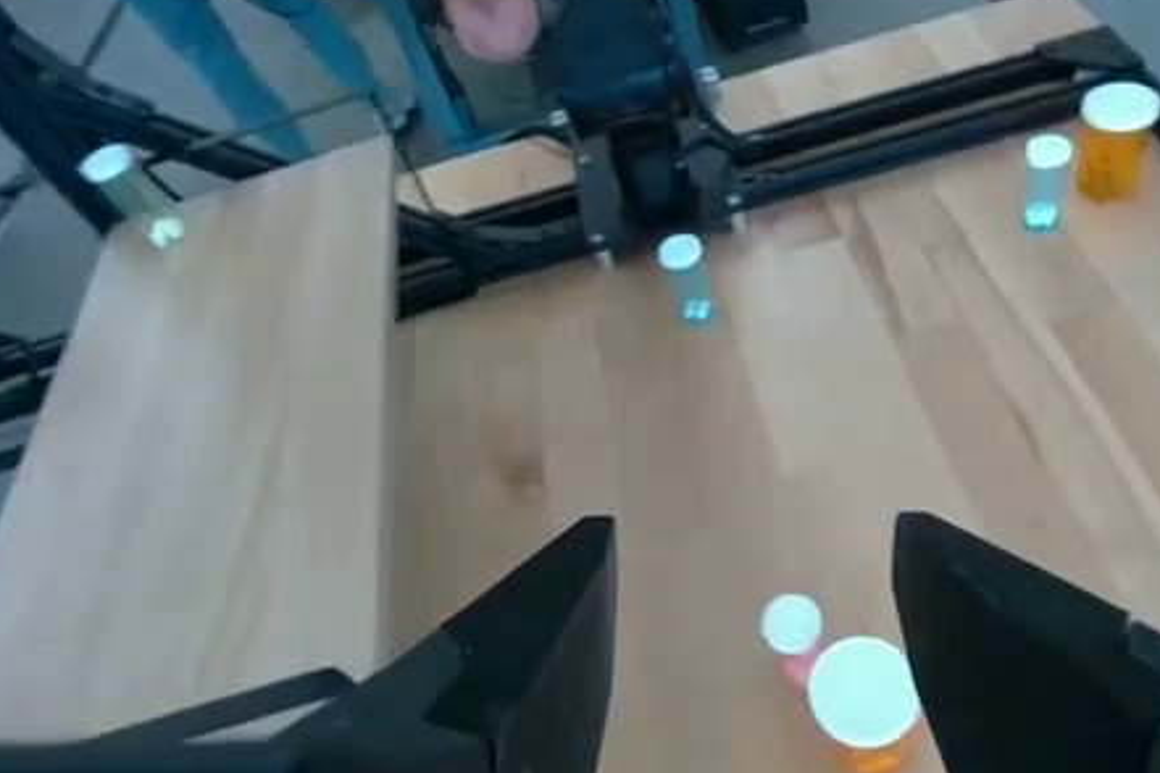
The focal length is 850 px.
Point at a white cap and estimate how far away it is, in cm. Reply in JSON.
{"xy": [861, 692], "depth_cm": 35.8}
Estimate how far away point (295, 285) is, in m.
0.482
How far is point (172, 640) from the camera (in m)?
0.346
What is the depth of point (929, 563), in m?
0.092
